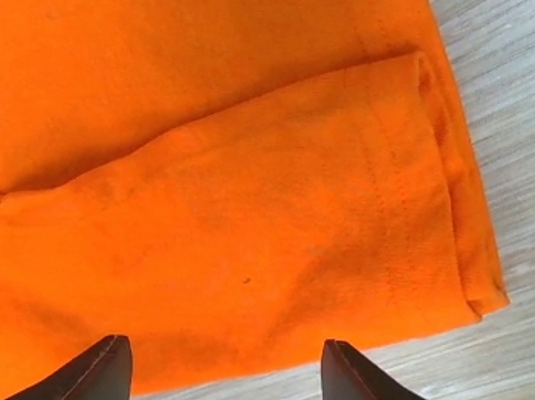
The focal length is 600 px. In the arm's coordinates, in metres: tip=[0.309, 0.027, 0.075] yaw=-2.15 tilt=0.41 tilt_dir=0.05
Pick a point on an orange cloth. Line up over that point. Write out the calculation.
Orange cloth: pixel (38, 132)
Where the gripper would land: (268, 244)
Offset right in the image: about -0.077 m
Offset up in the image: about 0.032 m
Image right, in the arm's axes = (cos(yaw), sin(yaw)) = (cos(-2.15), sin(-2.15)) = (-0.547, -0.837)
Image up, in the arm's axes = (-sin(yaw), cos(yaw)) = (0.837, -0.547)
Move = offset right * image right + offset up * image up = -0.077 * (-0.547, -0.837) + 0.032 * (0.837, -0.547) = (0.069, 0.047) m
Goal = tip + move = (0.309, 0.027) + (0.069, 0.047) = (0.378, 0.074) m
Length of the move = sqrt(0.069^2 + 0.047^2) = 0.083 m
Lined up before moving (within 0.02 m)? 0.083 >= 0.02, so no
